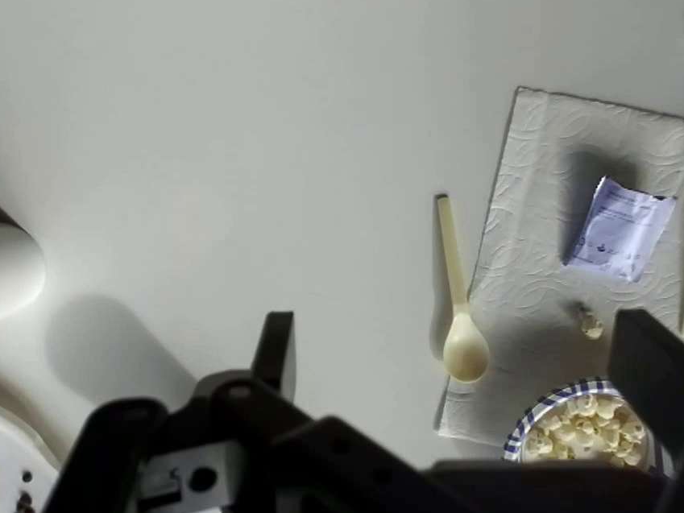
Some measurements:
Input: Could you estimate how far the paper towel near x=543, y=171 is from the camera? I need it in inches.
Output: Around 17.3 in.
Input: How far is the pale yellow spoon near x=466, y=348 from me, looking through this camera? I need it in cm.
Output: Around 46.3 cm.
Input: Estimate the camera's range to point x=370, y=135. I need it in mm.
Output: Around 443 mm.
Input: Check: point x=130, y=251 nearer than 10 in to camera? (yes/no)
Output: No.
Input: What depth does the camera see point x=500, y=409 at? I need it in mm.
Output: Around 478 mm.
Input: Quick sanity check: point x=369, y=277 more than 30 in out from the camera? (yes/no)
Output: No.
